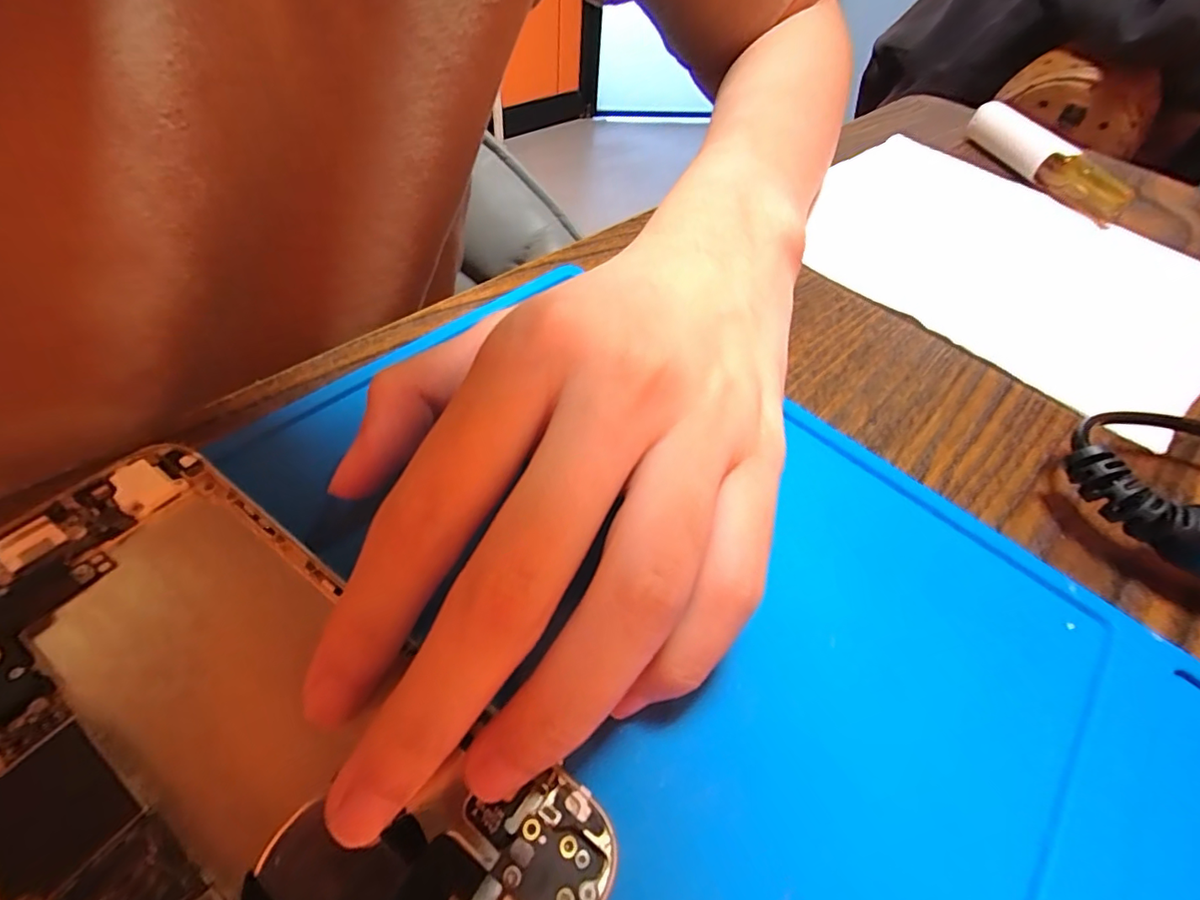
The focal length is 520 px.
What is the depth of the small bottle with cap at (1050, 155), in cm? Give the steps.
Edge pixels: (973, 114), (1123, 210)
Real size ≈ 9.5 cm
Apparent size = √((1123 - 973)² + (210 - 114)²) = 178 px
Distance = focal length × real size / apparent size = 520 × 9.5 / 178 = 27.8 cm
